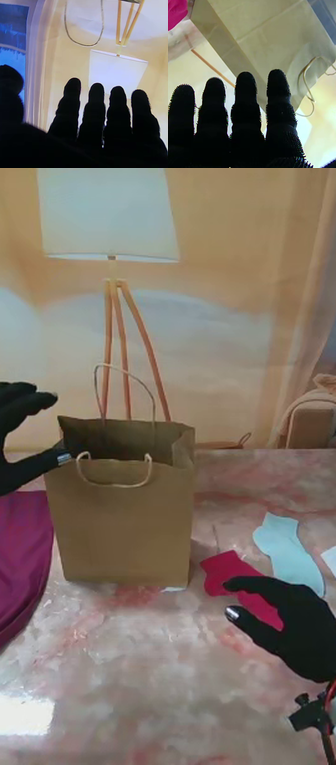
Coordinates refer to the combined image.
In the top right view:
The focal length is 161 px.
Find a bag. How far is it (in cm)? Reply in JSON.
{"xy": [264, 27], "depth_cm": 29.8}
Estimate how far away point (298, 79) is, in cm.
30.7
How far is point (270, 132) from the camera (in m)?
0.091
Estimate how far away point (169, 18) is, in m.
0.262
